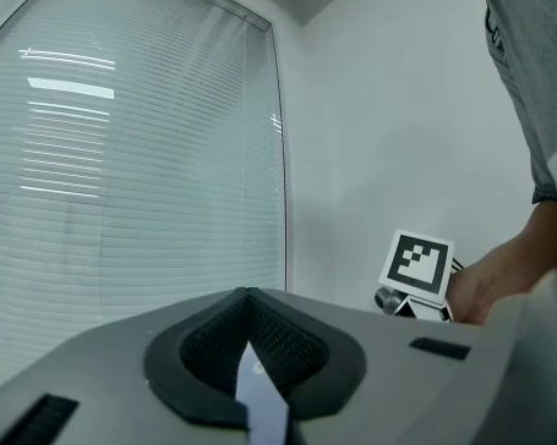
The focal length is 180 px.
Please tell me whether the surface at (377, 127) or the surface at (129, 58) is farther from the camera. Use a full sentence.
Between the surface at (377, 127) and the surface at (129, 58), the one lying at greater depth is the surface at (377, 127).
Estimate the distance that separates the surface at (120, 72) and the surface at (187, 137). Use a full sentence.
As the crow flies, the surface at (120, 72) to the surface at (187, 137) is 27.9 cm.
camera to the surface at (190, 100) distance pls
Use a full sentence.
The z-distance from the camera to the surface at (190, 100) is 43.6 cm.
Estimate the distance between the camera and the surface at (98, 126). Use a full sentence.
Seen from the camera, the surface at (98, 126) lies at a depth of 26.8 cm.
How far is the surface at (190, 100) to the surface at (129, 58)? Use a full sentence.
The distance of the surface at (190, 100) from the surface at (129, 58) is about 23.7 cm.
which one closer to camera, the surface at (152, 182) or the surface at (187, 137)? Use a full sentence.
Checking the surface at (152, 182) against the surface at (187, 137), the one with less depth is the surface at (152, 182).
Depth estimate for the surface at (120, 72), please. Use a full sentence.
Seen from the camera, the surface at (120, 72) lies at a depth of 28.5 cm.
